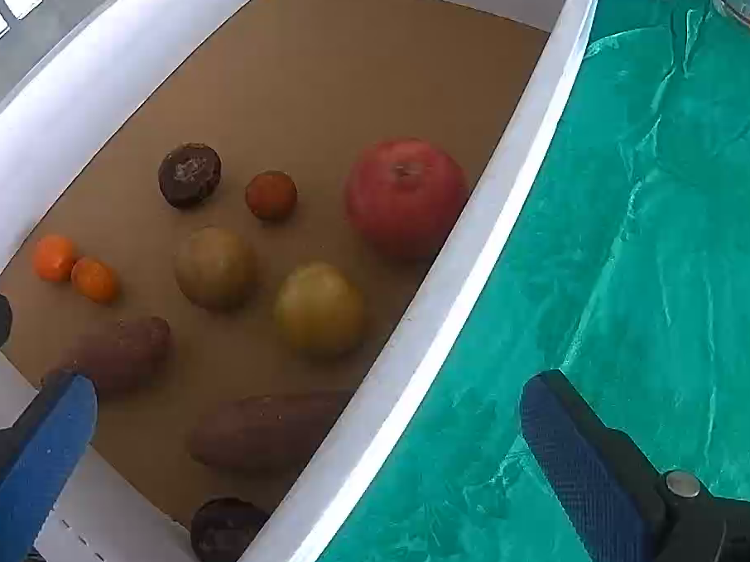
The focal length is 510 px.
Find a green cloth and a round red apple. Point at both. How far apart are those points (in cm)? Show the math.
Green cloth: pixel (727, 251), depth ≈ 25.3 cm
Round red apple: pixel (405, 194), depth ≈ 26.0 cm
Difference in the image plane ≈ 23.2 cm
Depth difference = 26.0 − 25.3 = 0.7 cm
Total distance = √(difference in the image plane² + depth difference²) = √(23.2² + 0.7²) = 23.2 cm
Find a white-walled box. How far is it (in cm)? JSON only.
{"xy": [106, 539], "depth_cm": 17.0}
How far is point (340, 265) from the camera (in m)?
0.302
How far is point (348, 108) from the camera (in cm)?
36.4
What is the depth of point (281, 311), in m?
0.257
